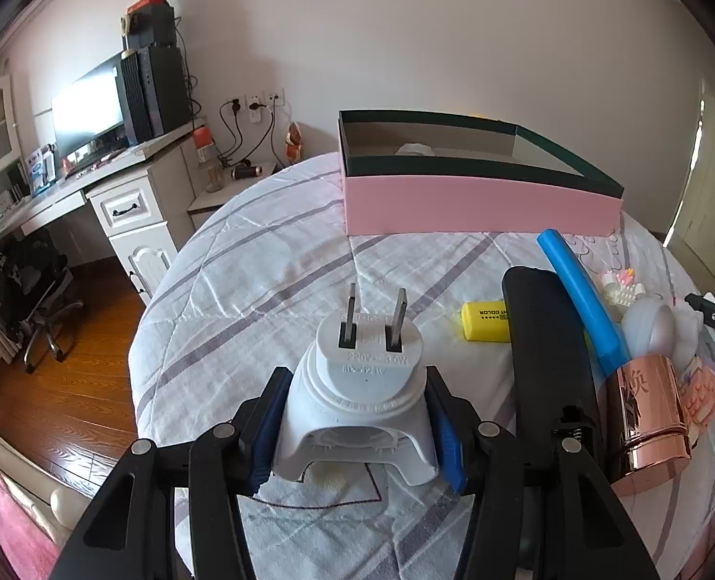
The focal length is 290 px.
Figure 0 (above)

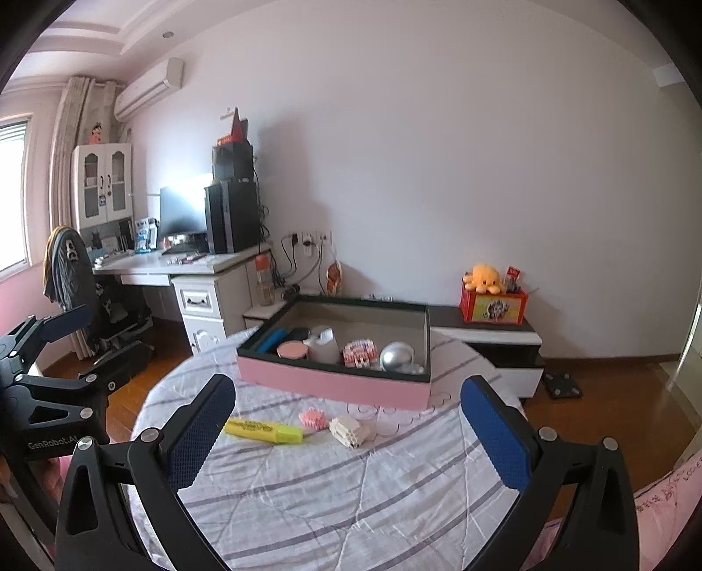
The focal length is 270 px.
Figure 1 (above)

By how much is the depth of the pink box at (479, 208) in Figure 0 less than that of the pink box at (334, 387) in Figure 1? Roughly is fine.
146 mm
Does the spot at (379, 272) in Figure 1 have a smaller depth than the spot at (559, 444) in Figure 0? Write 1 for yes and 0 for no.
0
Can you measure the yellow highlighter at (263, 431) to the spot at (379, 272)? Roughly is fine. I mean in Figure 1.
1253 mm
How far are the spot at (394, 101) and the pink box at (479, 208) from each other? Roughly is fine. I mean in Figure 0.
1170 mm
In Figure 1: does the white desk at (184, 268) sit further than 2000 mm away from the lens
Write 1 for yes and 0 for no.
0
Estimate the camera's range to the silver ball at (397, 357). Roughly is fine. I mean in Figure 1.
346 mm
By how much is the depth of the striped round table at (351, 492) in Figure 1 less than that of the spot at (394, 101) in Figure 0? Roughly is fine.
868 mm
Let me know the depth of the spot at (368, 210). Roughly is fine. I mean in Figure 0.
199 mm
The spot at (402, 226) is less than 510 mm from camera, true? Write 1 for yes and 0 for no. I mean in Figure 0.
1
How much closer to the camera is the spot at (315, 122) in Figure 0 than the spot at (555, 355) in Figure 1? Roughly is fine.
243 mm
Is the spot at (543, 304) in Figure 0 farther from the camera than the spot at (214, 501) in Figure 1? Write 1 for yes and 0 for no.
0
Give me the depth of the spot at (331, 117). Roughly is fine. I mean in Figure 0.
1115 mm
